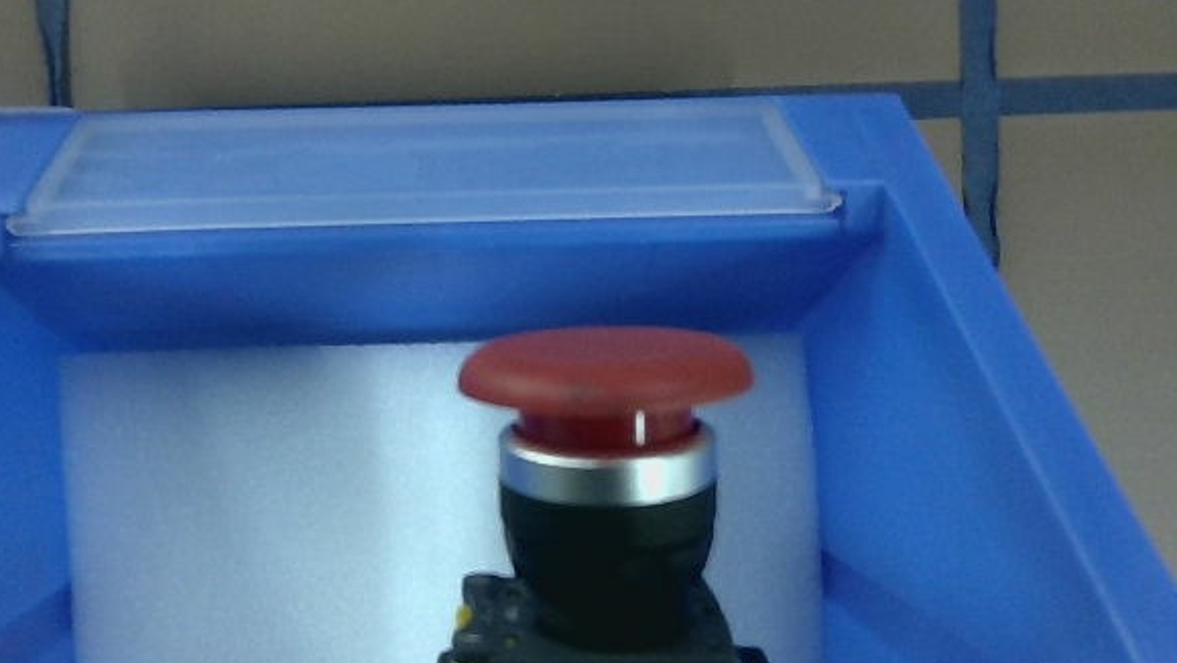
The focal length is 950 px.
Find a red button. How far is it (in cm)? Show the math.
Location: (600, 387)
Edges: (464, 390), (742, 390)
Apparent span = 742 - 464 = 278 px
Physical span ≈ 4.2 cm
Depth = focal length × physical span / apparent span = 950 × 4.2 / 278 = 14.4 cm
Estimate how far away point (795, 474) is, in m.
0.225
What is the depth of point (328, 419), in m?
0.220
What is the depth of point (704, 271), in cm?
19.7
